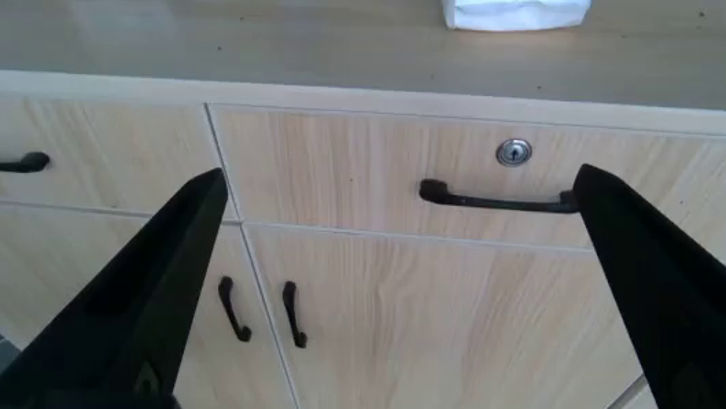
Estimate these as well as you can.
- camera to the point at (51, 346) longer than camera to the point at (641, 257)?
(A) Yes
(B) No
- (B) No
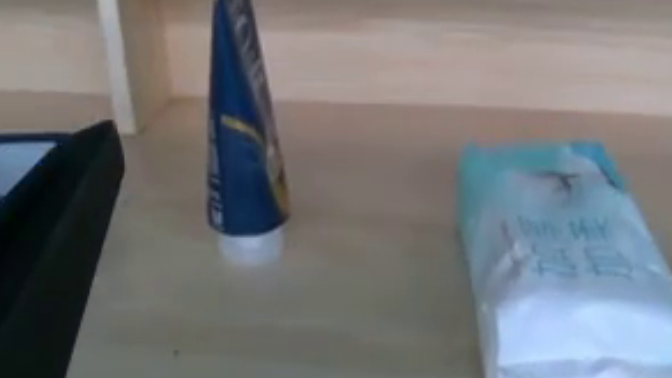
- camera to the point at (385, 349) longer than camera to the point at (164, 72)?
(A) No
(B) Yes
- (A) No
